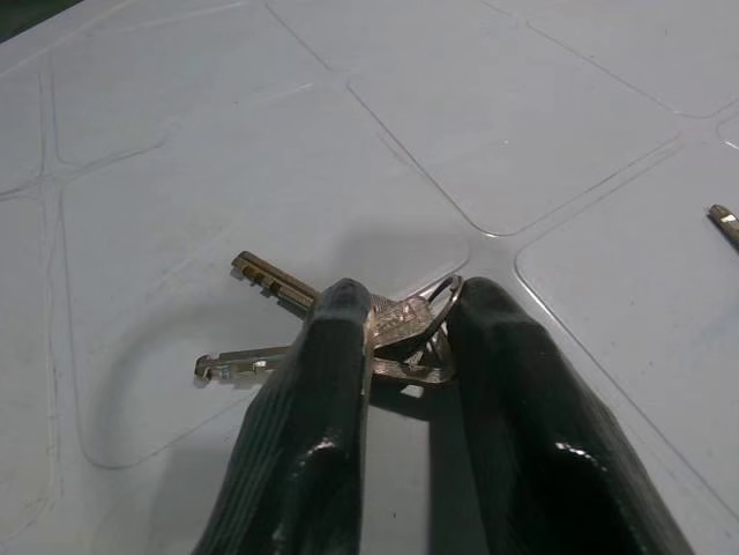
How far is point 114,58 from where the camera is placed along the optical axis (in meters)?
0.20

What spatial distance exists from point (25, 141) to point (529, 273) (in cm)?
16.9

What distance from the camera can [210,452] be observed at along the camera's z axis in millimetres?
93

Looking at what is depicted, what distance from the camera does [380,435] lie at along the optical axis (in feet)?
0.31

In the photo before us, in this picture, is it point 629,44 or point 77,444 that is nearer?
point 77,444

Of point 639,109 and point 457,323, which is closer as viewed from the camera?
point 457,323

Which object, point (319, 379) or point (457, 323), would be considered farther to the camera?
point (457, 323)

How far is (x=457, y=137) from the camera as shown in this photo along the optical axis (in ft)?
0.53

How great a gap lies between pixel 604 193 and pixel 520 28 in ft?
0.41

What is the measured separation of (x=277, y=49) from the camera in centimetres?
21.0

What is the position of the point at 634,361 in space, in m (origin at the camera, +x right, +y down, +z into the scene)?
(0.059, 0.020, 0.104)

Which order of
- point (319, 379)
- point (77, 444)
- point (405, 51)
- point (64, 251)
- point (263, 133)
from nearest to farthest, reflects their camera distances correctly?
1. point (319, 379)
2. point (77, 444)
3. point (64, 251)
4. point (263, 133)
5. point (405, 51)

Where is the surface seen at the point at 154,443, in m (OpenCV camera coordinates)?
(-0.043, 0.035, 0.094)

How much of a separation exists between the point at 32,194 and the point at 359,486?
13.6 cm

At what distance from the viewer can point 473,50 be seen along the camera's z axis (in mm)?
208

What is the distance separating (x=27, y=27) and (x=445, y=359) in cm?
25.6

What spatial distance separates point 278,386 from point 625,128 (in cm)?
15.5

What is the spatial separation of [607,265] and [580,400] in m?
0.07

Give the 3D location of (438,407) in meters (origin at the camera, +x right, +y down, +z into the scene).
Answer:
(0.015, 0.029, 0.099)

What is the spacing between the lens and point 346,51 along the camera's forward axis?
20.8 centimetres

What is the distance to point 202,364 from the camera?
0.340ft

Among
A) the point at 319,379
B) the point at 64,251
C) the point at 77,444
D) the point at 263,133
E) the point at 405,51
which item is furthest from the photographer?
the point at 405,51

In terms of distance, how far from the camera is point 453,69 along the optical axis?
0.640 feet
